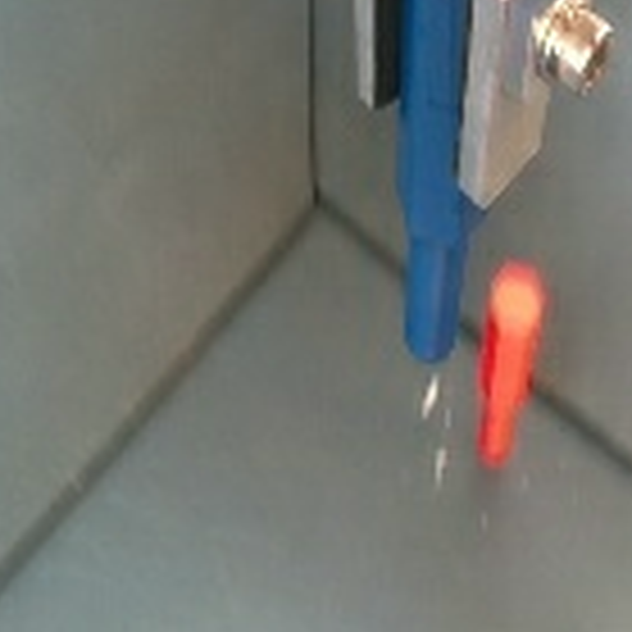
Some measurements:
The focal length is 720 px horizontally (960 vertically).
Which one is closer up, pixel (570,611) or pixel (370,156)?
Pixel (570,611)
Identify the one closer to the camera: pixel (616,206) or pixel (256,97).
Pixel (616,206)
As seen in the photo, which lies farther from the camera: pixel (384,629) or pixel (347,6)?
Pixel (347,6)
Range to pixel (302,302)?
About 16.7 inches
